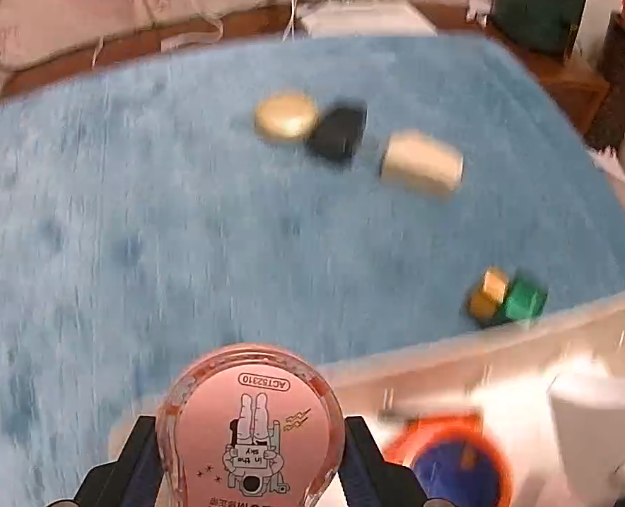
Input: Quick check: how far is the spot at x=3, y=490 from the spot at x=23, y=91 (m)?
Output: 1.091 m
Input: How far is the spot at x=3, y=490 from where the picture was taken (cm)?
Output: 19.3 cm
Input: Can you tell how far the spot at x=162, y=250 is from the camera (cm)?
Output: 29.2 cm
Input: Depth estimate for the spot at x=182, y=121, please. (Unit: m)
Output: 0.365 m
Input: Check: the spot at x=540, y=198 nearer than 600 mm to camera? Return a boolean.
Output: true
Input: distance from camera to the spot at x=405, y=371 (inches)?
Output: 7.2 in
